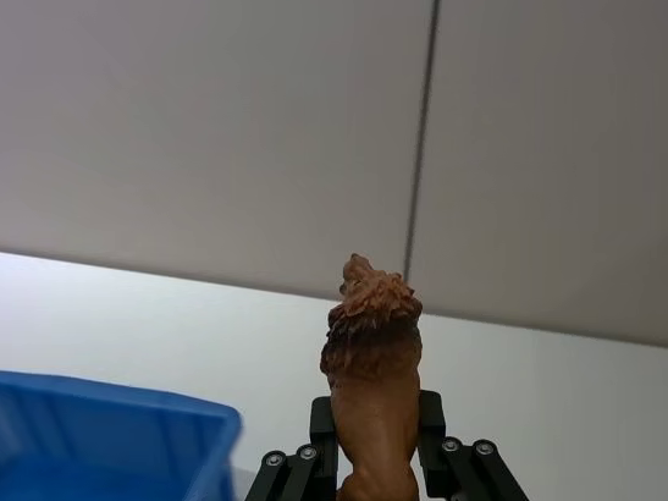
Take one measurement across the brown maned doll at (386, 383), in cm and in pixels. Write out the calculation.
Physical size ≈ 3.0 cm
Endpoints: (328, 382), (419, 384)
Size in pixels = √((419 - 328)² + (384 - 382)²) = 91 px
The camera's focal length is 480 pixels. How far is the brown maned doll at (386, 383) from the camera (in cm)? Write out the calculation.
Depth = focal length × physical size / size in pixels = 480 × 3.0 / 91 = 15.8 cm
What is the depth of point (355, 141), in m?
0.443
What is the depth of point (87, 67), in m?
0.452
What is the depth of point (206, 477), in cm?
25.3
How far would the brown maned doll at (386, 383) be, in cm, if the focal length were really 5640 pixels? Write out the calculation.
Depth = focal length × physical size / size in pixels = 5640 × 3.0 / 91 = 185.9 cm
